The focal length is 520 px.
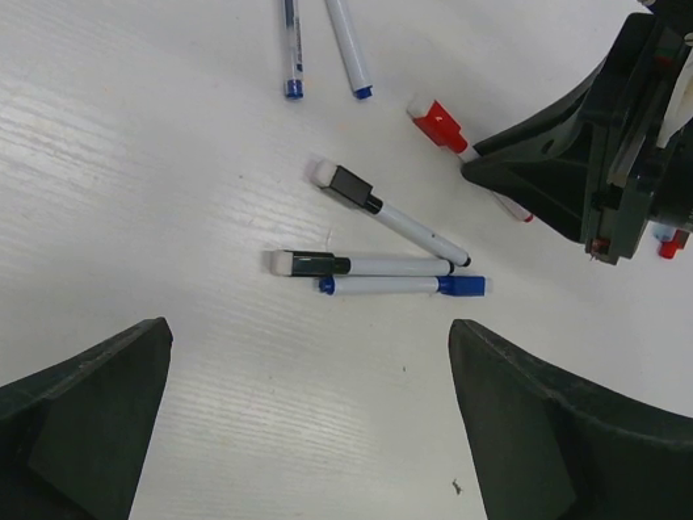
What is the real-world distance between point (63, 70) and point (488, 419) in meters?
0.20

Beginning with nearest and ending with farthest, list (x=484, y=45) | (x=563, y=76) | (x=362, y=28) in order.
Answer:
1. (x=362, y=28)
2. (x=484, y=45)
3. (x=563, y=76)

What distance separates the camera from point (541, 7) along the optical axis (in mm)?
330

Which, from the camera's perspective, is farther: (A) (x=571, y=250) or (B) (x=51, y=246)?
(A) (x=571, y=250)

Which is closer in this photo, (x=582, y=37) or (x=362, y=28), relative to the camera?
(x=362, y=28)

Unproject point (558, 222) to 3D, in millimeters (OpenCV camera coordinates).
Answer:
(113, -20, 278)

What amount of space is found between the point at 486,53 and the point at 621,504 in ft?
0.96

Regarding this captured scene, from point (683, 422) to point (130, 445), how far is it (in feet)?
0.37

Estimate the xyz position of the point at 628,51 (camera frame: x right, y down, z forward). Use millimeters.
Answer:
(106, -78, 197)

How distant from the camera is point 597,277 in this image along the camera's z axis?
37.4 centimetres

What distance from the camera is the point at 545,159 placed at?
0.771 ft

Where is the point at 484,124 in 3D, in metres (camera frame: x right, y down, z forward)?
(0.083, -0.081, 0.313)

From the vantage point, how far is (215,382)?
24.2cm

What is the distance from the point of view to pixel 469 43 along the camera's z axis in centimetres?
30.4

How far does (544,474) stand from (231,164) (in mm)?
194

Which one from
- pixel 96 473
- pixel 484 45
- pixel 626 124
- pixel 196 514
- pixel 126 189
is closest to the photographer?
pixel 96 473

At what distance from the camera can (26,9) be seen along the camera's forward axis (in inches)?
7.74

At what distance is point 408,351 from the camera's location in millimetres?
297

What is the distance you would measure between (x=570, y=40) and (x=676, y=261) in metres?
0.20

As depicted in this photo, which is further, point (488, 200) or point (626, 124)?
point (488, 200)

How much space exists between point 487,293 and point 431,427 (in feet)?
0.29

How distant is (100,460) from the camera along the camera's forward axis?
104 mm

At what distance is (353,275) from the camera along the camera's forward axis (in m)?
0.27
